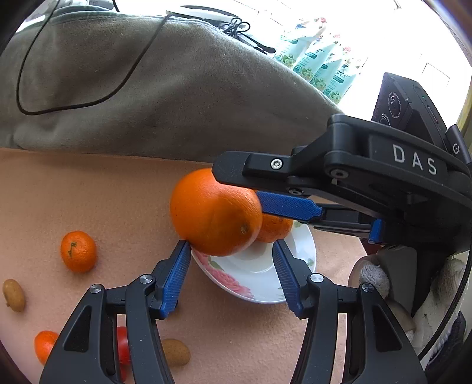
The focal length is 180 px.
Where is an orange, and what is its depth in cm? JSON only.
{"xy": [218, 218], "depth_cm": 10.1}
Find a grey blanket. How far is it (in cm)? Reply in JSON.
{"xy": [202, 95], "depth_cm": 17.1}
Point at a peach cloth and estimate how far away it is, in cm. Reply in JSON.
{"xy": [115, 199], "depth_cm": 17.6}
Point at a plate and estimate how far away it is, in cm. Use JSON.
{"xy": [246, 273], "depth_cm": 18.3}
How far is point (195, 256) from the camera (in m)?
0.147
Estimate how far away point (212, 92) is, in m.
0.173
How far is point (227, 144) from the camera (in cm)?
24.7
